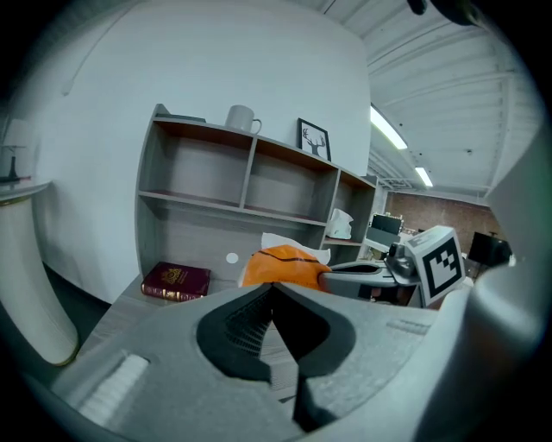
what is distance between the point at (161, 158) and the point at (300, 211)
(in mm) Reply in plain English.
About 572 mm apart.
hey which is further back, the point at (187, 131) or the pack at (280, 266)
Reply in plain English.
The more distant is the point at (187, 131).
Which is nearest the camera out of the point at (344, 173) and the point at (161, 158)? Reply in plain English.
The point at (161, 158), by the look of it.
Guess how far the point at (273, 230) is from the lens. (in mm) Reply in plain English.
543 mm.
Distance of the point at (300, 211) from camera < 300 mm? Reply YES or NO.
NO.
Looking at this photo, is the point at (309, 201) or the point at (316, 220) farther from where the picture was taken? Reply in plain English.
The point at (309, 201), it's more distant.
